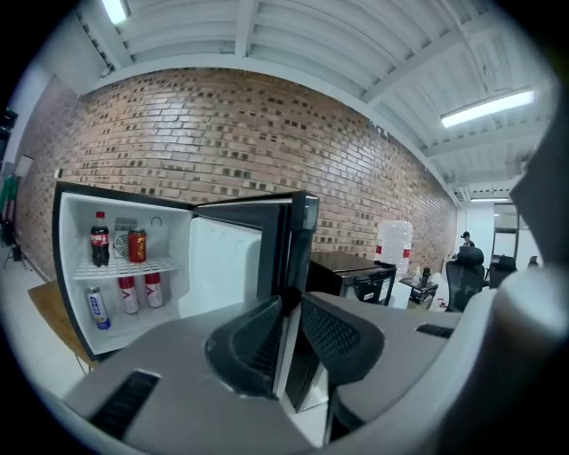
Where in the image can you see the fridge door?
(234, 259)

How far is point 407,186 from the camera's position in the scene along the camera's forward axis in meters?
1.401

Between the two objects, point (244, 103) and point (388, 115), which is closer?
point (244, 103)

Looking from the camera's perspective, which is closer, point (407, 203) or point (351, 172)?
point (351, 172)

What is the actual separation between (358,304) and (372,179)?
4.691 feet

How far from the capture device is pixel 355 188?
1.091 m

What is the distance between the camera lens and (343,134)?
104.7cm

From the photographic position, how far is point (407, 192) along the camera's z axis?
1400mm

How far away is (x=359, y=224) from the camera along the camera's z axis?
111.9 centimetres

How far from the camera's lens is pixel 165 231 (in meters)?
0.449

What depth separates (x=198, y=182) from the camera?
2.413 ft

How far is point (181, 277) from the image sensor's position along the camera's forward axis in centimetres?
39.8

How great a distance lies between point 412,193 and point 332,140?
1442 millimetres

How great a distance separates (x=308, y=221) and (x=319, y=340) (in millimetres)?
87

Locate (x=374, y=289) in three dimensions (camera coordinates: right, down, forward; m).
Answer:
(0.365, 0.282, 0.475)

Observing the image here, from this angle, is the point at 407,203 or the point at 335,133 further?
the point at 407,203

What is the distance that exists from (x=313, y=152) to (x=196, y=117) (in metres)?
0.903

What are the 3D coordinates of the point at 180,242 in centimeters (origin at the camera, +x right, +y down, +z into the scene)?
(-39.4, 7.2, 41.0)
